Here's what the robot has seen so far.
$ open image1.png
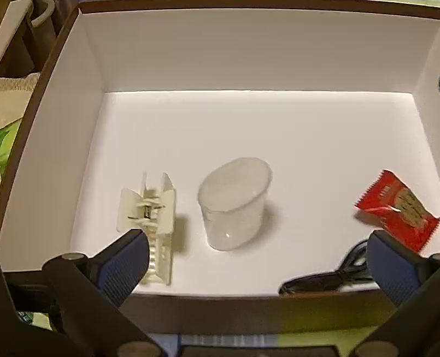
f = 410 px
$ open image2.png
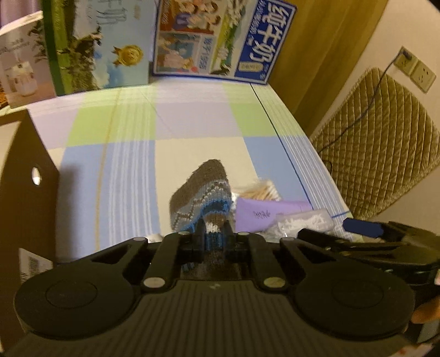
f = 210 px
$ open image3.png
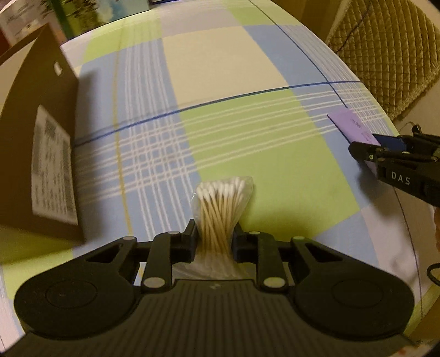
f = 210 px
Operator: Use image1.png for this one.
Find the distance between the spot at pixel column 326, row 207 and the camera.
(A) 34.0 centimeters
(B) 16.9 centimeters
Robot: A
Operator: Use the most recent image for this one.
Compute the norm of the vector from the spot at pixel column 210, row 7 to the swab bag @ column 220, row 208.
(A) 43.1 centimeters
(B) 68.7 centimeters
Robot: A
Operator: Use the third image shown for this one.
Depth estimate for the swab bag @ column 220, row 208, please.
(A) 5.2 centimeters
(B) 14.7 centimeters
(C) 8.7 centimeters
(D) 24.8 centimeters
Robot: B
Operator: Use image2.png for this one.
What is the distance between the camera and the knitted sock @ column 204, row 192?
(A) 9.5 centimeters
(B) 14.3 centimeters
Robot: B
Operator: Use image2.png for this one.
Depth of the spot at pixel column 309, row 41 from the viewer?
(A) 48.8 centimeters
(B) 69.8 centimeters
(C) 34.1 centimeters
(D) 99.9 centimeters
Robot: A
